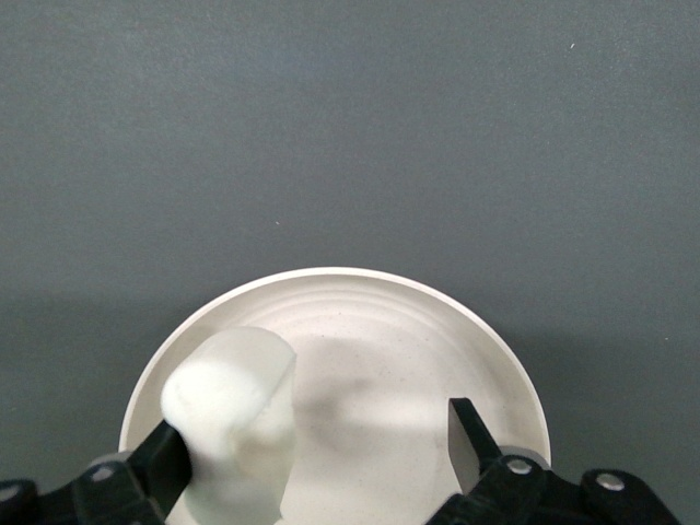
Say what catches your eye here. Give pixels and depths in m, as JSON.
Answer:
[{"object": "plate", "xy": [438, 327], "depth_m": 0.207}]

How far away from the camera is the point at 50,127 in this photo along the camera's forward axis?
0.651 ft

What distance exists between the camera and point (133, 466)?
4.49 inches

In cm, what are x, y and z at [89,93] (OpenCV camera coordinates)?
(-12.3, -8.1, 19.6)

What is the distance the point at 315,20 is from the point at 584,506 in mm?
205

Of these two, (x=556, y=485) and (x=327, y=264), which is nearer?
(x=556, y=485)

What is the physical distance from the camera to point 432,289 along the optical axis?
19.6 cm

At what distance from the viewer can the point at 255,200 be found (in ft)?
0.67

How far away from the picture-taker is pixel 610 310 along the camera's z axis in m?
0.21

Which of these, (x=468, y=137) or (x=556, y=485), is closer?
(x=556, y=485)

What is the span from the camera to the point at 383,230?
206mm

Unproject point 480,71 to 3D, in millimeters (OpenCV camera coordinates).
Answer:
(59, -90, 195)

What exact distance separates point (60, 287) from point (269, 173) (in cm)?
12.0

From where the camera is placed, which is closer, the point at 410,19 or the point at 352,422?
the point at 410,19

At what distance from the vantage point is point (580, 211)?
20.4 cm

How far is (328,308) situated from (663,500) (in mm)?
208

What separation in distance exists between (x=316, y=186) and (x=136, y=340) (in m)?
0.12

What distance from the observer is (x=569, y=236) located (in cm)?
20.6
